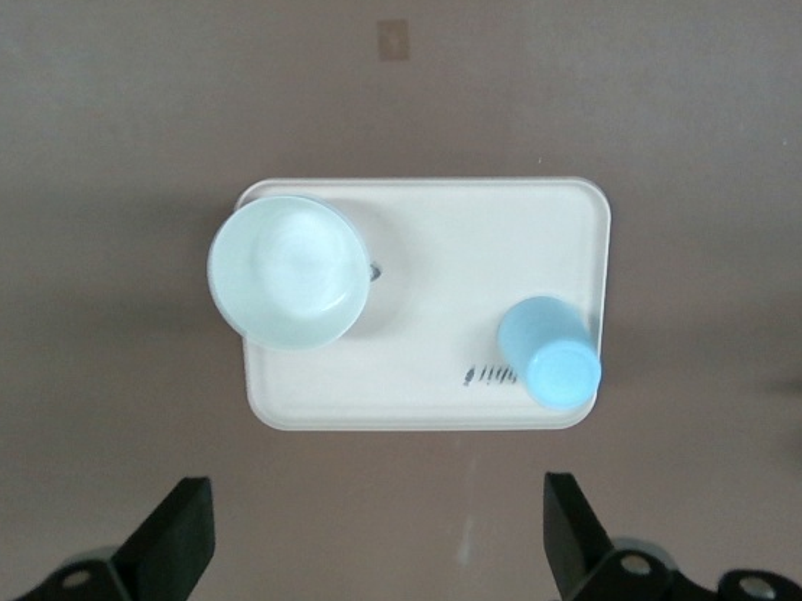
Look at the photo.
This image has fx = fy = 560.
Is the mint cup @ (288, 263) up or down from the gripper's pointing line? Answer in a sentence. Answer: To aim directly at the mint cup @ (288, 263), the end effector must shift, in its own frame, up.
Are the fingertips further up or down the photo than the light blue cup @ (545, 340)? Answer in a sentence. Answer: The fingertips are further down in the photo.
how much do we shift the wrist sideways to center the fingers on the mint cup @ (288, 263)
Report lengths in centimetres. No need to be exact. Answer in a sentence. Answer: Compared with the fingertips, the mint cup @ (288, 263) sits off to the side by 9 centimetres to the left.
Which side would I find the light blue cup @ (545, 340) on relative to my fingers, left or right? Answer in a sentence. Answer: To reach the light blue cup @ (545, 340), the hand has to go right.
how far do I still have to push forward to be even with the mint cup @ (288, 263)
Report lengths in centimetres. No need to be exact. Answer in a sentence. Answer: Depth-wise, along the approach, the mint cup @ (288, 263) lies in front of the fingers by 29 centimetres.
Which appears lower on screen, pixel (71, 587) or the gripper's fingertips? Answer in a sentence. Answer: Pixel (71, 587) is lower in the frame.
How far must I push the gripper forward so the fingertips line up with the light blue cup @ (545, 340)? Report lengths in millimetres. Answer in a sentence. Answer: The remaining forward travel before the fingers are even with the light blue cup @ (545, 340) is 248 millimetres.
